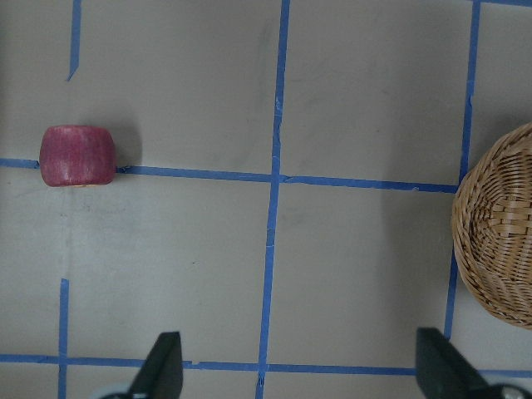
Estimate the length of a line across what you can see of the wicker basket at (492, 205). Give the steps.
True size ~ 18.6 cm
Edges: (492, 147), (492, 314)
Apparent size = 314 - 147 = 167 px
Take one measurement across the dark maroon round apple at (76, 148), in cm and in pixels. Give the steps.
True size ~ 6.3 cm
Edges: (76, 125), (78, 185)
Apparent size = sqrt((78 - 76)**2 + (185 - 125)**2) = 60 px
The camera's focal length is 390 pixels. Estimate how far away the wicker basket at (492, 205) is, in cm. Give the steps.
Distance = focal length * true size / apparent size = 390 * 18.6 / 167 = 43.4 cm
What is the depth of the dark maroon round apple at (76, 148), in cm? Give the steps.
Distance = focal length * true size / apparent size = 390 * 6.3 / 60 = 41.0 cm
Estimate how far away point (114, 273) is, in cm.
47.1
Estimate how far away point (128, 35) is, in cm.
45.4
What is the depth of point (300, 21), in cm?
46.4
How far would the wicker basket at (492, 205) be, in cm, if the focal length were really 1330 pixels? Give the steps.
Distance = focal length * true size / apparent size = 1330 * 18.6 / 167 = 148.1 cm
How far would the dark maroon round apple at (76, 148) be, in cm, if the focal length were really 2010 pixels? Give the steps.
Distance = focal length * true size / apparent size = 2010 * 6.3 / 60 = 211.1 cm
